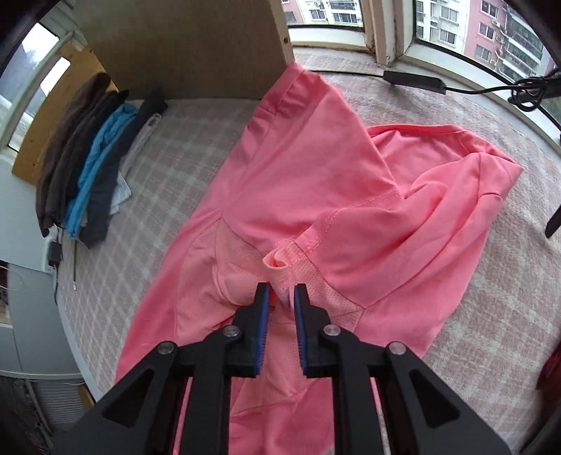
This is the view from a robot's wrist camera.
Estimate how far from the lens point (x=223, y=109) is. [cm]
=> Around 23.7 cm.
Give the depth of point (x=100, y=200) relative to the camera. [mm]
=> Its depth is about 244 mm.
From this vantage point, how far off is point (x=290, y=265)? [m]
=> 0.136 m or so.
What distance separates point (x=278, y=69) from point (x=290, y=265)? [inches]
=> approx 7.2 in
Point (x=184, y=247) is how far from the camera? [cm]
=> Roughly 18.0 cm from the viewpoint.
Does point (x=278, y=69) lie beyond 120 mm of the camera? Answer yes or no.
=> Yes
